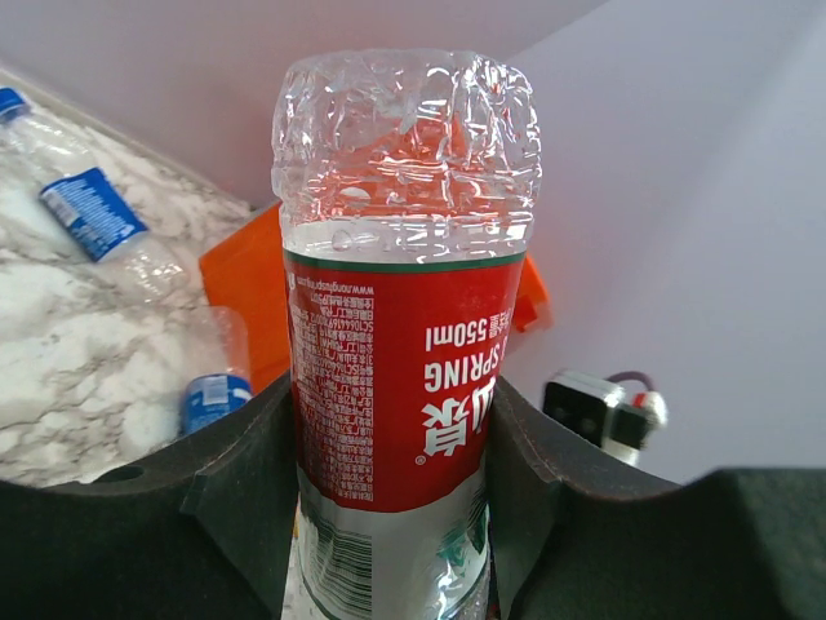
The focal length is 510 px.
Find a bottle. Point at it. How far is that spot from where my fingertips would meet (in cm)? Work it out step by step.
Where the fingertips would meet: at (394, 380), depth ~ 14.9 cm
Bottle: at (72, 187), depth ~ 47.0 cm
Forward = object depth - fingertip depth = 47.0 - 14.9 = 32.1 cm
Right of the fingertips ~ -31.7 cm
Down from the fingertips ~ -13.9 cm
Straight-line distance = sqrt(forward**2 + right**2 + down**2) = sqrt(32.1**2 + (-31.7)**2 + (-13.9)**2) = 47.2 cm
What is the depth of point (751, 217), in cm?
72.4
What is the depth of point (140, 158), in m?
0.661
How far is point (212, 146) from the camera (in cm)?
75.1
